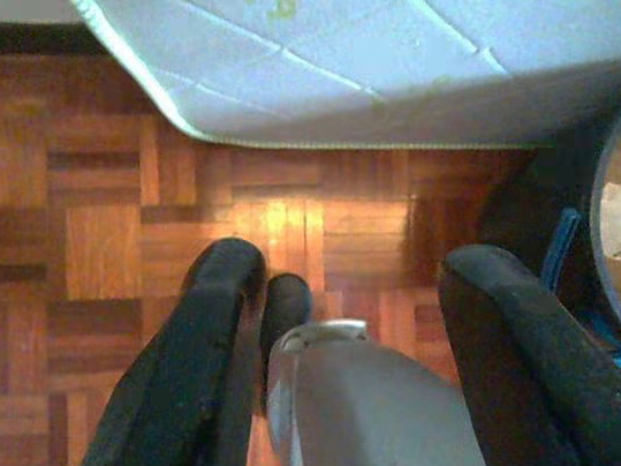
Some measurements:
### Which is the more distant of the spot at <57, 422> and the spot at <393, 55>? Use a full sentence.
Of the spot at <57, 422> and the spot at <393, 55>, the one farther from the camera is the spot at <57, 422>.

### depth from camera for the spot at <381, 270>
Use a full sentence.
In camera coordinates, the spot at <381, 270> has a depth of 65 cm.

### At what distance from the camera does the spot at <389, 267> appear? Use a full sentence.
The photo places the spot at <389, 267> at a depth of 65 cm.

### Tell me which of the spot at <393, 91> and the spot at <180, 53> sits nearer to the lens. Use a full sentence.
Between the spot at <393, 91> and the spot at <180, 53>, the one closer to the camera is the spot at <180, 53>.

### What's the distance from my viewpoint to the spot at <92, 118>? Use a full sentence.
From where the picture was taken, the spot at <92, 118> is about 64 cm away.

